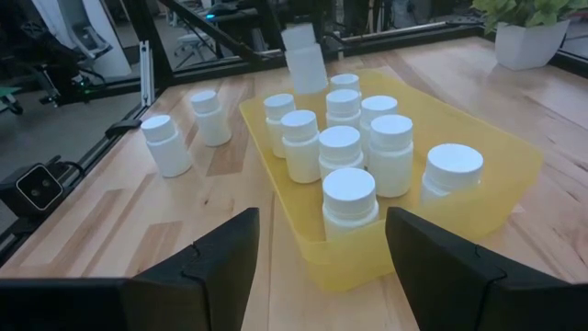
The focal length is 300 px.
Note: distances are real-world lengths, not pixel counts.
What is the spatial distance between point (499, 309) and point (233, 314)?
0.06 m

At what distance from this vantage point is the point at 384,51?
680 millimetres

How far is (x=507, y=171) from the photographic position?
0.753 ft

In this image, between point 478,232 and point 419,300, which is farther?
point 478,232

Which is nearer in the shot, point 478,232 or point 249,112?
point 478,232

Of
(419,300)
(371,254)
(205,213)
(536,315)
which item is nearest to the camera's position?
(536,315)

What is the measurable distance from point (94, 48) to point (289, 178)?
175.21 inches

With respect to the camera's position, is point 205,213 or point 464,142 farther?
point 205,213

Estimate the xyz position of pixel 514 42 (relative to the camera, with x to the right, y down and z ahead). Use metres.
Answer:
(0.341, -0.194, 0.460)

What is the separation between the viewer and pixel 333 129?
0.27 m

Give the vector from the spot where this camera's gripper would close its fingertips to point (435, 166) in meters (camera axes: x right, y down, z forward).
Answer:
(0.087, -0.019, 0.097)

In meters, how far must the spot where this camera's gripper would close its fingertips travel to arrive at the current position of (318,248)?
0.08

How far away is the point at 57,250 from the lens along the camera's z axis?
30.1cm

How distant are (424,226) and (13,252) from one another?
1.342 feet

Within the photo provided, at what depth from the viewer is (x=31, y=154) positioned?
0.53 metres

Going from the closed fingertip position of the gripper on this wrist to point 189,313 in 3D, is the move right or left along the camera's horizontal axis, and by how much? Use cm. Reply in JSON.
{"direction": "left", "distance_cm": 2.9}

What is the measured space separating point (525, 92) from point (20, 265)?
2.121 ft

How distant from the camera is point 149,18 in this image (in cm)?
64.5

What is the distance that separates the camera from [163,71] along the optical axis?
704mm

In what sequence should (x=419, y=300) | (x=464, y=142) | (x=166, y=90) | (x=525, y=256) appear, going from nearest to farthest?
(x=419, y=300)
(x=525, y=256)
(x=464, y=142)
(x=166, y=90)

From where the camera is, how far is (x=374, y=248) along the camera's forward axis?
19.5cm

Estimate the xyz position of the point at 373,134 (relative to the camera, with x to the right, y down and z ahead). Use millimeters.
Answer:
(68, -28, 261)

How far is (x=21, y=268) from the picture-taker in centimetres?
28.8

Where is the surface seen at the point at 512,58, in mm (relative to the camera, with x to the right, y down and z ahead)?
(351, -176, 478)

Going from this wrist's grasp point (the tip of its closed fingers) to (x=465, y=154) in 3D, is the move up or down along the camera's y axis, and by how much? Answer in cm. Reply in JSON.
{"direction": "up", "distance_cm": 2.8}

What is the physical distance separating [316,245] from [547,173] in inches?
10.14

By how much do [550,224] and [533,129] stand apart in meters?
0.16
